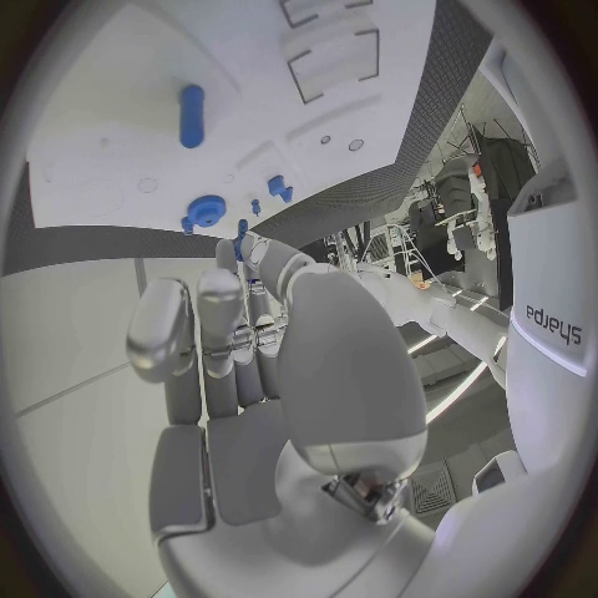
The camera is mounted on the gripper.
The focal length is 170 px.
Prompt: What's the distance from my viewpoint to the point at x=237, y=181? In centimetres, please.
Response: 20.2 centimetres or so.

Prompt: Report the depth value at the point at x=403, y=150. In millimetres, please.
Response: 211 millimetres from the camera.

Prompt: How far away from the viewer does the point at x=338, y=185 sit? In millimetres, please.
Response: Approximately 301 millimetres.

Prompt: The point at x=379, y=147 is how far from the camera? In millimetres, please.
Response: 198 millimetres or so.

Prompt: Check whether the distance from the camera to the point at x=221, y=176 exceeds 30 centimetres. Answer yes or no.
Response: No

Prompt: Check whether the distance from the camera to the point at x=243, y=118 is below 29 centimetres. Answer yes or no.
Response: Yes

